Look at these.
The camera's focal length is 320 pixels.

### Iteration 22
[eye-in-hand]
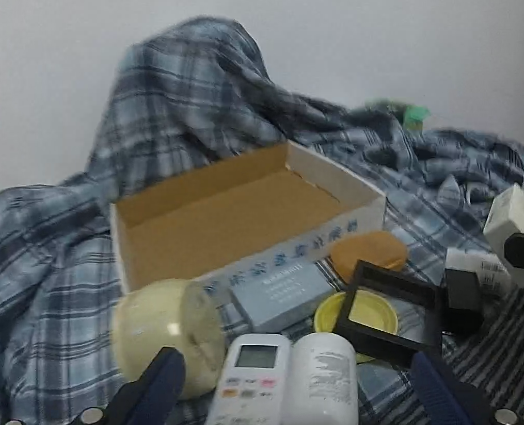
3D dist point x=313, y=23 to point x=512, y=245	53.9 cm

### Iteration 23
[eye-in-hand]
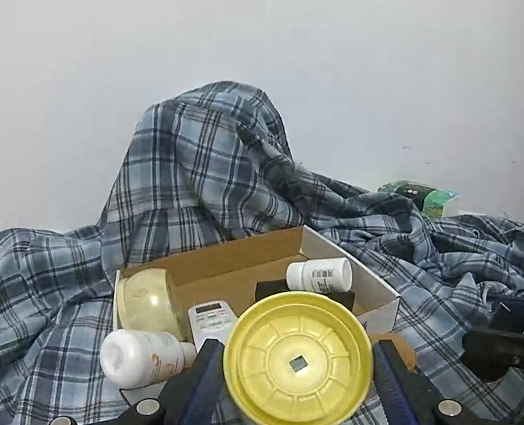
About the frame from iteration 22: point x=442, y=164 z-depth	35.9 cm

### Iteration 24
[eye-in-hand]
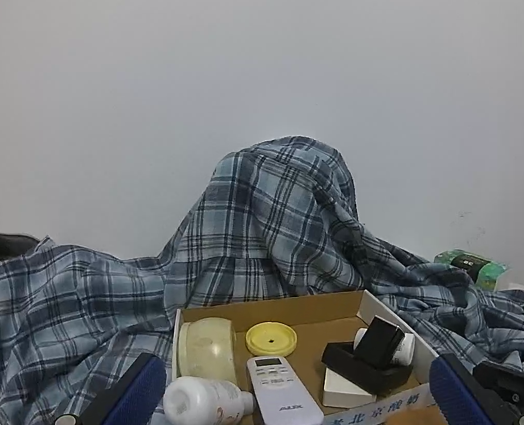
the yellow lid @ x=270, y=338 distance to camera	34.6 cm

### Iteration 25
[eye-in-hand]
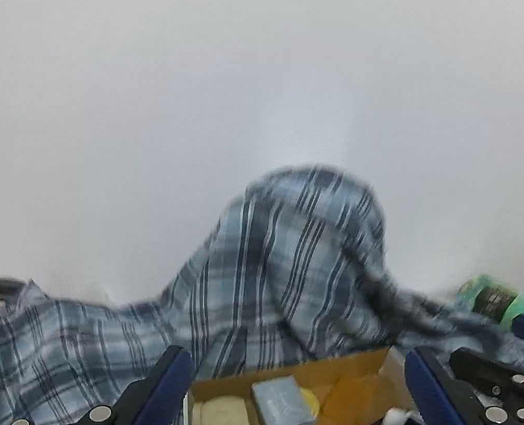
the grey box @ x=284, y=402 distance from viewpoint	26.6 cm
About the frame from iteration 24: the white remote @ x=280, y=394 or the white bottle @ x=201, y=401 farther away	the white remote
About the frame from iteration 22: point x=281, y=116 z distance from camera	42.3 cm
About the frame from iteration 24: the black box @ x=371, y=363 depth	23.4 cm
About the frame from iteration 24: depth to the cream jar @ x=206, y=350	23.7 cm
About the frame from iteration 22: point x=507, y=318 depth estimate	16.9 cm
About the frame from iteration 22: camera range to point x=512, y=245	12.1 cm
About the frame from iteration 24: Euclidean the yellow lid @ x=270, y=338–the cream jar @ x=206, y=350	12.8 cm
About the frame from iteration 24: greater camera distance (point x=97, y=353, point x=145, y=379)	point x=97, y=353
